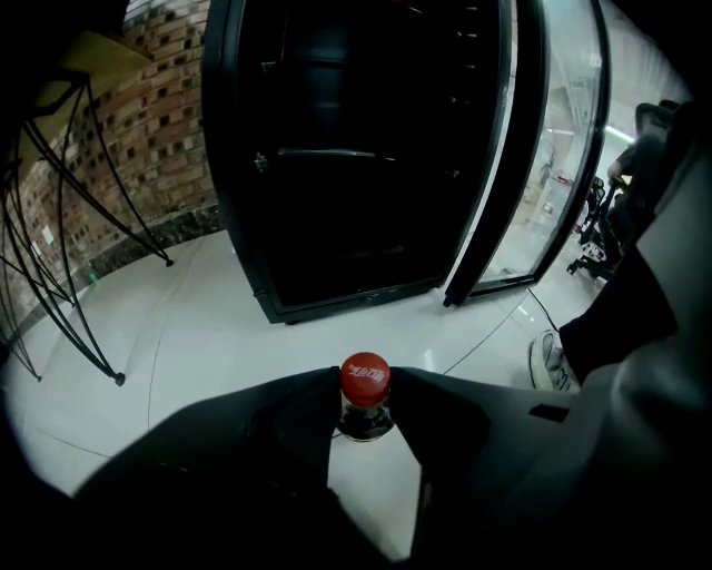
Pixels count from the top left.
(1) Find the depth of the spot at <413, 356>. Measure in cm. Round it. Use a full sentence.
Solution: The camera depth at the spot at <413, 356> is 27 cm.
(2) Compute the depth of the spot at <480, 336> in camera coordinates. Measure in cm. Round it. Use a full sentence.
Solution: In this image, the depth of the spot at <480, 336> is roughly 30 cm.
(3) camera to the spot at <358, 343> longer than camera to the soda bottle seen at <366, 382>?
Solution: Yes
(4) Do you think the spot at <249, 275> or the spot at <376, 373> is closer to the camera? Use a full sentence.
Solution: Measured from the camera, the closer of the spot at <249, 275> and the spot at <376, 373> is the spot at <376, 373>.
(5) Quick one: depth of the spot at <235, 310> (cm)? Round it. Use a full sentence.
Solution: From where the picture was taken, the spot at <235, 310> is about 33 cm away.
(6) depth from camera for the spot at <473, 354>
Measure in cm. Round it. Use a full sentence.
Solution: From where the picture was taken, the spot at <473, 354> is about 27 cm away.
(7) Estimate, in the real 3D scene, the distance from the spot at <473, 354> to the soda bottle seen at <366, 382>. Measure in cm. Round it. Use a full sentence.
Solution: The distance separating the spot at <473, 354> and the soda bottle seen at <366, 382> is roughly 29 cm.
